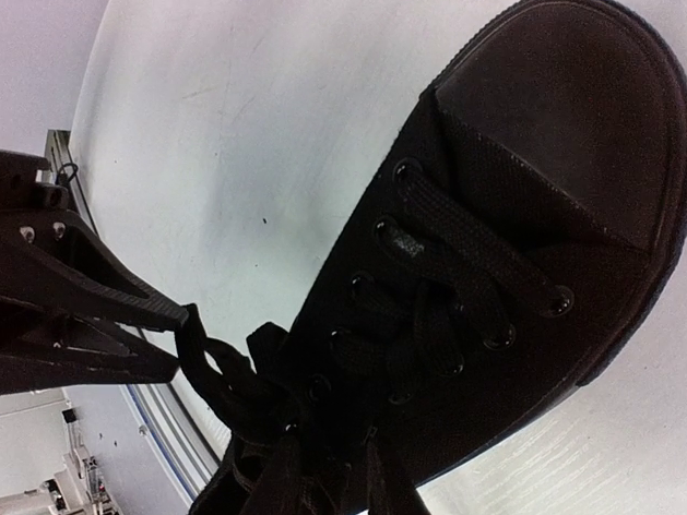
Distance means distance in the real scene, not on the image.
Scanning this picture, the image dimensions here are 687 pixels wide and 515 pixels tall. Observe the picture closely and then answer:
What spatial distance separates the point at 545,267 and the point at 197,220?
0.687 feet

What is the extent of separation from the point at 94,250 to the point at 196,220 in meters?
0.10

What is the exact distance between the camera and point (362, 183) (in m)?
0.15

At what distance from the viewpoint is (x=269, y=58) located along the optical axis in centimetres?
17.8

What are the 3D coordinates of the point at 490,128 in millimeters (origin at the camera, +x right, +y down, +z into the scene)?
(33, -28, 75)

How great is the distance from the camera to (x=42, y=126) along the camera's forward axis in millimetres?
426

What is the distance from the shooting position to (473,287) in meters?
0.08

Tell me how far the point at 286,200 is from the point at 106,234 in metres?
0.28

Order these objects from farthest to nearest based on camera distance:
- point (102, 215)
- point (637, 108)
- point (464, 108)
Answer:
1. point (102, 215)
2. point (464, 108)
3. point (637, 108)

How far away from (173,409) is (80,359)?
20.4 cm

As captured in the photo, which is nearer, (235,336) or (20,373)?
(20,373)

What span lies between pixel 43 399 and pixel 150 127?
171.2 centimetres

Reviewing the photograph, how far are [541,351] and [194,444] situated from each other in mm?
270

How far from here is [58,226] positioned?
0.395ft

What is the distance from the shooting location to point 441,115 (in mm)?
84

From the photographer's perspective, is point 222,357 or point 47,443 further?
point 47,443

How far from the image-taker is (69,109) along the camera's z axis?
0.44 metres

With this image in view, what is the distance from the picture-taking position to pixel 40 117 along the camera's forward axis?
0.42 meters

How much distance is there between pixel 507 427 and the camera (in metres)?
0.09

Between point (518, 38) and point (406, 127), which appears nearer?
point (518, 38)

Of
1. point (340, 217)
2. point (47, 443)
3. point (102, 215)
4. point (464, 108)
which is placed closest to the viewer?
point (464, 108)

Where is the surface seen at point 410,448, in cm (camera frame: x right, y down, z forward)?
(2.1, 5.9, 10.6)

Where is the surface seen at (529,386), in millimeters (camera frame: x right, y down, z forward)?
(49, 34, 87)
